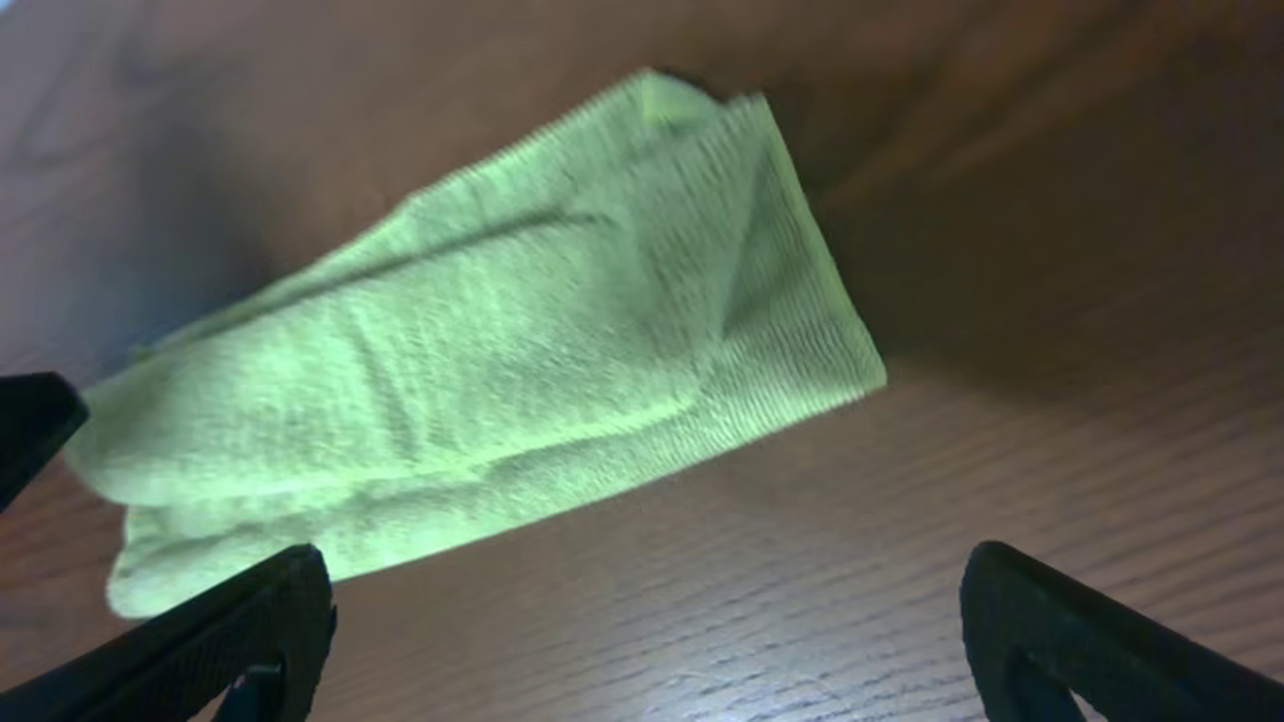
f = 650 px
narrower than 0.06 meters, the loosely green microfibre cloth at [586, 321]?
No
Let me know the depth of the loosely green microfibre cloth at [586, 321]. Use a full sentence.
In this image, the depth of the loosely green microfibre cloth at [586, 321] is roughly 209 millimeters.
